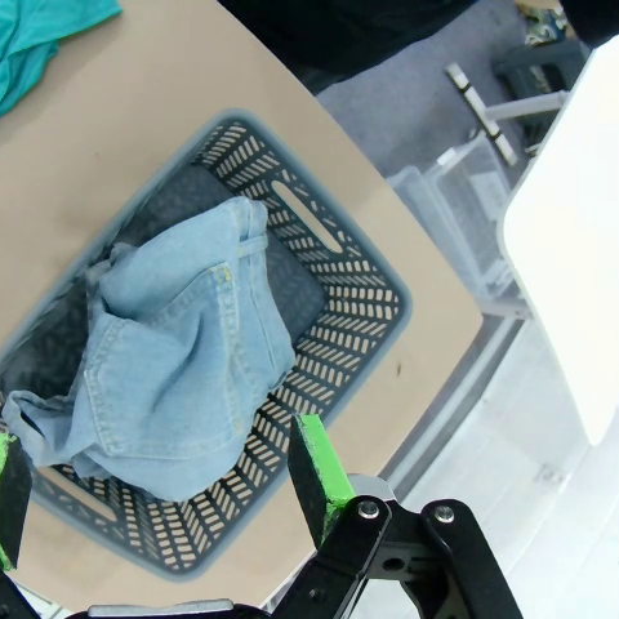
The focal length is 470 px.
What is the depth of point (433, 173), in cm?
138.9
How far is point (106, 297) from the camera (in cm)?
32.2
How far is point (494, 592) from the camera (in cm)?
7.1
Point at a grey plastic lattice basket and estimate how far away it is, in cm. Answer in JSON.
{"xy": [344, 321], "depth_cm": 42.7}
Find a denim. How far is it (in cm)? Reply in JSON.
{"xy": [190, 347], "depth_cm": 30.8}
